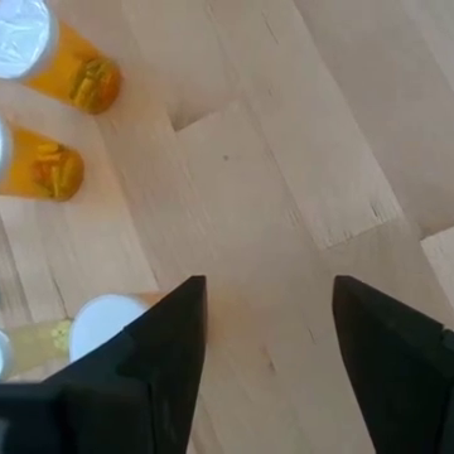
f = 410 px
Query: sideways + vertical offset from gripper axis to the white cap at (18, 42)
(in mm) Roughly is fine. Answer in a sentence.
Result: Adjust 118 mm to the left and 71 mm up.
